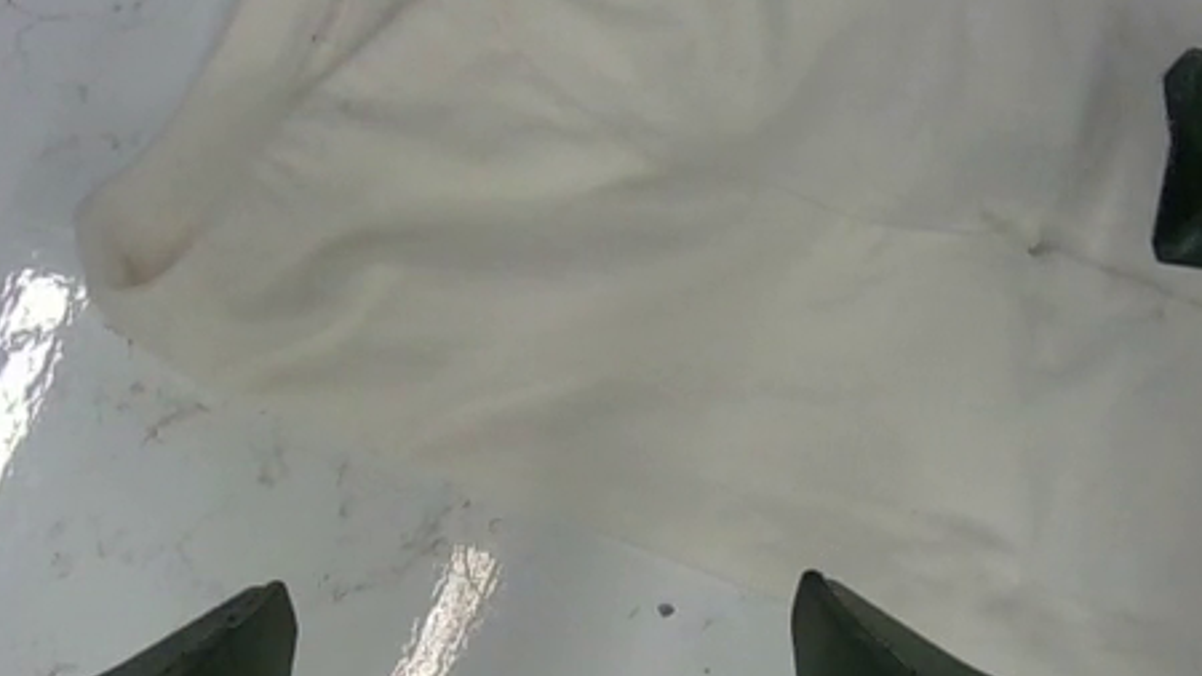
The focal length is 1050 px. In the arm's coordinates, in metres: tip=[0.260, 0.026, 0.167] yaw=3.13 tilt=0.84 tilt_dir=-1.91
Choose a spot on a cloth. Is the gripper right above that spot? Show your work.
Cloth: pixel (679, 185)
Spot straight below the gripper: (353, 487)
Gap right in the image ≈ 0.101 m
Gap up in the image ≈ 0.089 m
Image right, in the arm's axes = (cos(yaw), sin(yaw)) = (cos(3.13), sin(3.13)) = (-1.000, 0.012)
Image up, in the arm's axes = (-sin(yaw), cos(yaw)) = (-0.012, -1.000)
Move = gap right × image right + gap up × image up = 0.101 × (-1.000, 0.012) + 0.089 × (-0.012, -1.000) = (-0.102, -0.088) m
Goal = tip + move = (0.260, 0.026) + (-0.102, -0.088) = (0.158, -0.062) m
Distance to move = √((-0.102)² + (-0.088)²) = 0.135 m
Lined up (within 0.02 m)? 0.135 ≥ 0.02, so no
